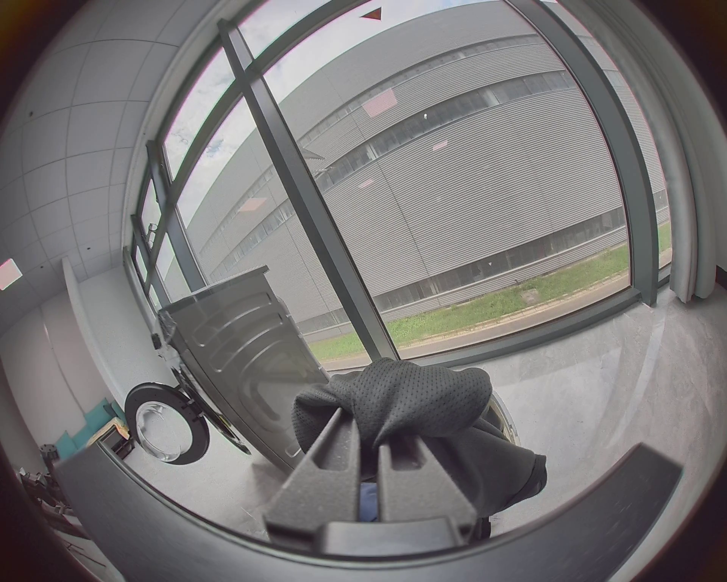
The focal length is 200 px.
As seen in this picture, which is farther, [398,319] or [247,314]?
[398,319]

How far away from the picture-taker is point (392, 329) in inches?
42.47

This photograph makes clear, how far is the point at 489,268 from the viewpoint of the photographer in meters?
0.790

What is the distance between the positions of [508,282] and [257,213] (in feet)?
4.655

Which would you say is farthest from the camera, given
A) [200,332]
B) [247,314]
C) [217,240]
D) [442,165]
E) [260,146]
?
[217,240]

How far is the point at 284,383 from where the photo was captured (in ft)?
1.970

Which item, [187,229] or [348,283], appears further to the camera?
[187,229]

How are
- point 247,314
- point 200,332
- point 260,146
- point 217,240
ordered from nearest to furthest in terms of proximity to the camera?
point 200,332 → point 247,314 → point 260,146 → point 217,240

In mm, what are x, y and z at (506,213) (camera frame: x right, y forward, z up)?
(599, 686, 324)

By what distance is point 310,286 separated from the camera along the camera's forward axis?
44.44 inches

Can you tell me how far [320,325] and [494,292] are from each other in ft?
3.278

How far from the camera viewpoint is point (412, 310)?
996 millimetres

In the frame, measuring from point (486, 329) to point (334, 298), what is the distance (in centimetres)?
83.3

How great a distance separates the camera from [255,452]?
1.534 feet

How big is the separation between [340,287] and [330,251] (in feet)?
0.544

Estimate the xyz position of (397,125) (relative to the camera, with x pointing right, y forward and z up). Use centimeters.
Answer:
(14.2, 69.0, 70.6)

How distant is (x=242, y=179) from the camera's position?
101.9 cm

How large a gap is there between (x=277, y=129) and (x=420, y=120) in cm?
67.4

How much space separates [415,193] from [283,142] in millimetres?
673

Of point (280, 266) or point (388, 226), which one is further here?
point (280, 266)

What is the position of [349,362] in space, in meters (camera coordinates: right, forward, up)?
(-0.096, 1.266, -0.482)

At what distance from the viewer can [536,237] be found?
0.669 m

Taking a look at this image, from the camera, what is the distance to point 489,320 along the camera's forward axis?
873mm
